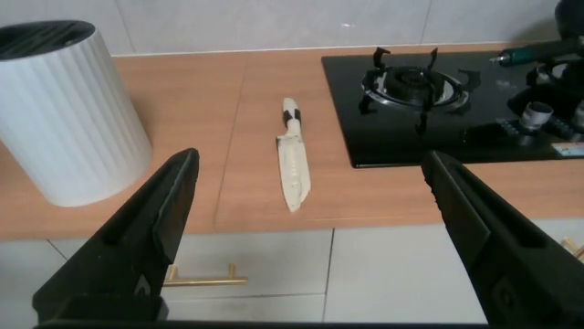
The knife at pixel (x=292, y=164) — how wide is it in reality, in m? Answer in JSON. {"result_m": 0.041}
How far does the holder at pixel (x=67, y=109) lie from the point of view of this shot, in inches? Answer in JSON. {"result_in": 13.1}
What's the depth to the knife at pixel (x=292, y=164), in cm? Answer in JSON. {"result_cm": 43.6}
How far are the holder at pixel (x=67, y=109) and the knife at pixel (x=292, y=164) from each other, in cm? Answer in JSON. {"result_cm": 28.0}
